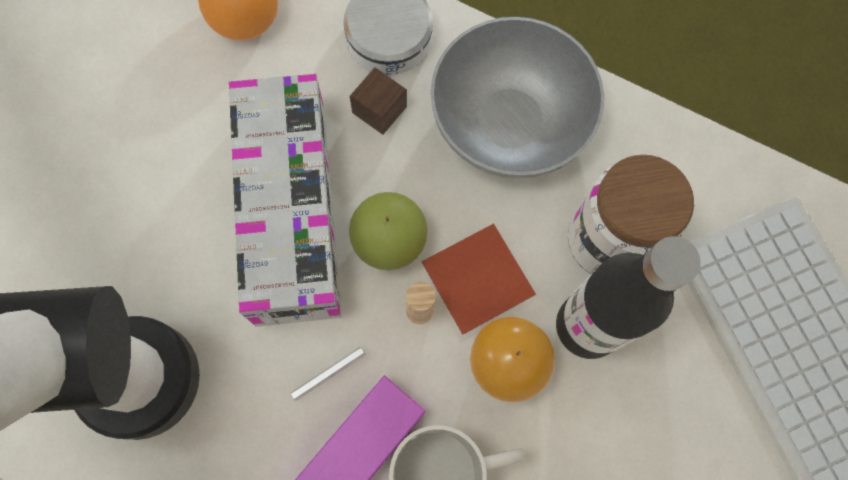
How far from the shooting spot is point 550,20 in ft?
5.309

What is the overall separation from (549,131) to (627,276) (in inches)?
10.03

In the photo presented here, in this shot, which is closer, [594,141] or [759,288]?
[759,288]

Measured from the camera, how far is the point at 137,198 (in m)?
0.709

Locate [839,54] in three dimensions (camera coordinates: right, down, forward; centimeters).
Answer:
(86.9, -38.8, 160.8)

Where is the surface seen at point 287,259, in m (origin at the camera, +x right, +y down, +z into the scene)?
(-0.111, 0.016, 0.624)

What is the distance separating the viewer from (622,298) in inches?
20.46

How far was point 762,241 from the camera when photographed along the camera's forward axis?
0.694 m

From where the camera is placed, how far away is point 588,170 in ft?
2.380

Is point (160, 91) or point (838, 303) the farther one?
point (160, 91)

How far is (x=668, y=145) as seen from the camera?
2.408ft

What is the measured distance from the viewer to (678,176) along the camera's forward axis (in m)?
0.598

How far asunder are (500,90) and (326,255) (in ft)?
0.815

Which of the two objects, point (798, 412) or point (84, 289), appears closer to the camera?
point (84, 289)

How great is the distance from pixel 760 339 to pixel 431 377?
0.288 m

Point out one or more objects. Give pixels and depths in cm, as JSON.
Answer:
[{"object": "tile", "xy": [478, 278], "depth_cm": 69.1}, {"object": "jar", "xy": [630, 210], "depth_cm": 59.0}]

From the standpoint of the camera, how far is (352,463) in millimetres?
619

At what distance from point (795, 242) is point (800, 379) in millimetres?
124
